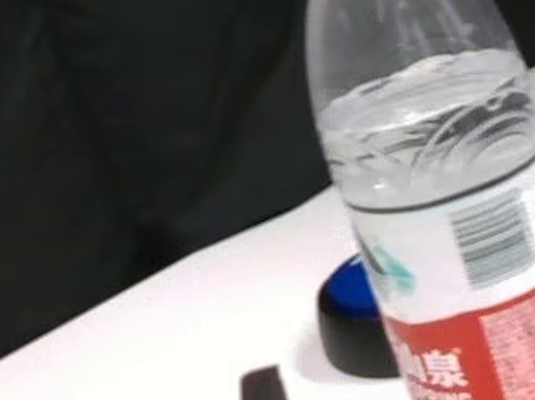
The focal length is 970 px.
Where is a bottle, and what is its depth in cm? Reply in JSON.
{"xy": [417, 72], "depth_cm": 27.0}
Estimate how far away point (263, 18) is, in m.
0.659
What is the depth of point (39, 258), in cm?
62.9
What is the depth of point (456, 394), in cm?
30.3
